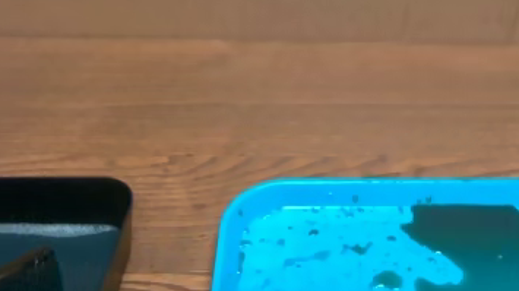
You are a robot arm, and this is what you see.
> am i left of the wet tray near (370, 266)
yes
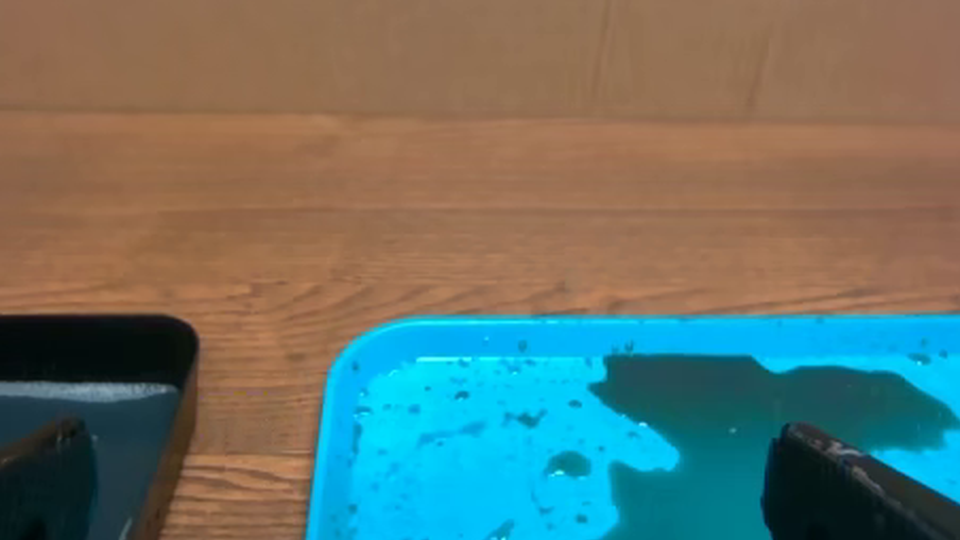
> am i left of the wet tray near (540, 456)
yes
